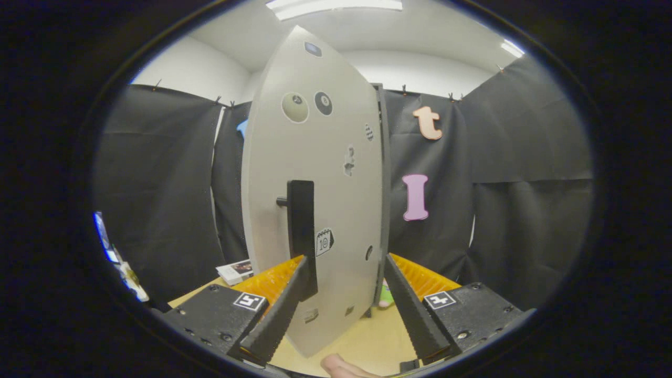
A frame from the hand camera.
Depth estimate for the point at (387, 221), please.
45.0 cm

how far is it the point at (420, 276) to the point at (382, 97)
55.2 cm

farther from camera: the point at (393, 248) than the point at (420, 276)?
yep

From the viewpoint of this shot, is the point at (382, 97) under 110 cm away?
yep

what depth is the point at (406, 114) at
94.4 cm

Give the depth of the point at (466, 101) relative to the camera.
78.1 cm

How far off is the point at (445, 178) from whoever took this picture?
88.8 cm

